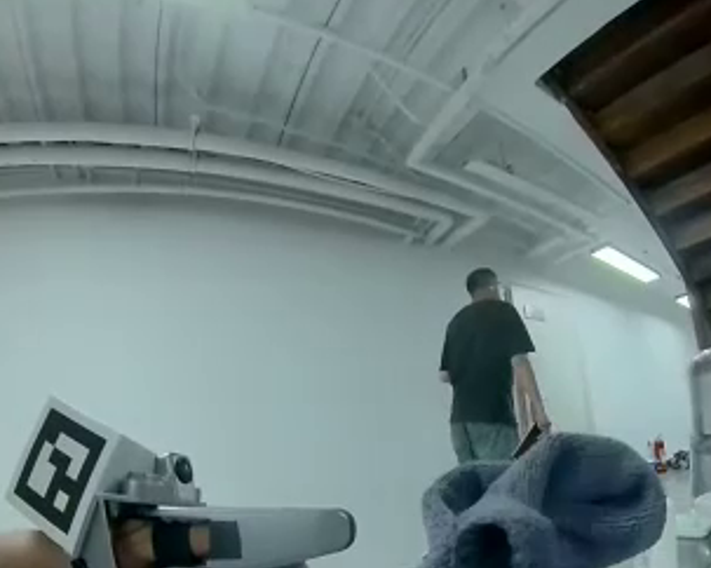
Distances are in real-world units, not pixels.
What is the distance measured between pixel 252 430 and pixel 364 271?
118.3 cm

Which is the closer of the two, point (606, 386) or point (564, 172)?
point (564, 172)

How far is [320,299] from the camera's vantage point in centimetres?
223.1

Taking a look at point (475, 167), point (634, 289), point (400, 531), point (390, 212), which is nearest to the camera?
point (400, 531)

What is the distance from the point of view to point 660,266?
3166 millimetres

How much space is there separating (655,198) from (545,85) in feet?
2.891

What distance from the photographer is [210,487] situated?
162.1cm

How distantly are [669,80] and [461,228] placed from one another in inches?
61.89

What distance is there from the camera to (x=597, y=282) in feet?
11.063

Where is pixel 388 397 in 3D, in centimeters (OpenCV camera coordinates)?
(17.5, 67.6, 209.4)

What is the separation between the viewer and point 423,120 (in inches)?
81.92

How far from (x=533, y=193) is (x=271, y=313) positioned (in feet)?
5.863

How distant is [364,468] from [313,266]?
123.6 cm

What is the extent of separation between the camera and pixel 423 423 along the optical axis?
2088 mm

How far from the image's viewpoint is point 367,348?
2192mm

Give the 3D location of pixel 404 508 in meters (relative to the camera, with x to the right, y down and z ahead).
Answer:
(0.215, 1.288, 1.807)

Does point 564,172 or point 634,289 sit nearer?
point 564,172

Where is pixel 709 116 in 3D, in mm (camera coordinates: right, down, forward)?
(1533, -966, 1157)

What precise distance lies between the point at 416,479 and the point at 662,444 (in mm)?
3262

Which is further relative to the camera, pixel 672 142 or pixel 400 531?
pixel 400 531

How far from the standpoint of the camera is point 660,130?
1400mm

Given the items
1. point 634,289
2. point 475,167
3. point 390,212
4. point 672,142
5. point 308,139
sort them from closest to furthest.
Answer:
point 672,142 → point 475,167 → point 308,139 → point 390,212 → point 634,289

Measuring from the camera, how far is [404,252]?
258.7cm
